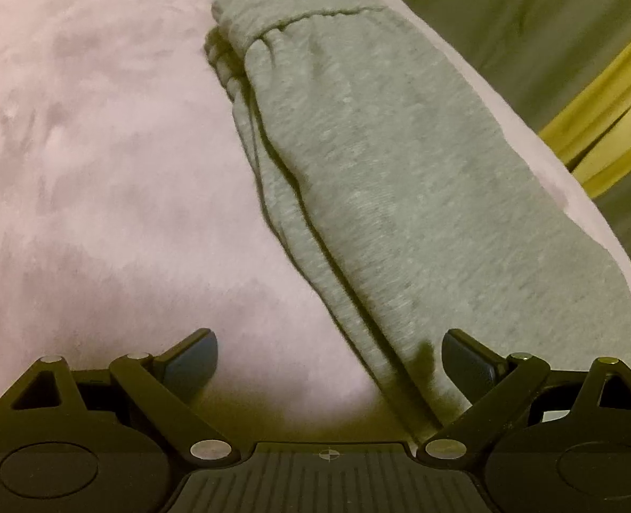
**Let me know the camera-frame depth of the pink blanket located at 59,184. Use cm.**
The distance between the lens and the pink blanket located at 59,184 is 15.3 centimeters.

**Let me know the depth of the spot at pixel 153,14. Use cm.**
The distance between the lens and the spot at pixel 153,14 is 23.3 centimeters.

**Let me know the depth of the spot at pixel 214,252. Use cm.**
The distance between the lens and the spot at pixel 214,252 is 17.3 centimeters.

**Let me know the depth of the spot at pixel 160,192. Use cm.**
The distance between the lens and the spot at pixel 160,192 is 17.4 centimeters.

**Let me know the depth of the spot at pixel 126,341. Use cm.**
The distance between the lens and the spot at pixel 126,341 is 14.1 centimeters.

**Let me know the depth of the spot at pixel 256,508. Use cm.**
The distance between the lens and the spot at pixel 256,508 is 5.0 centimeters.

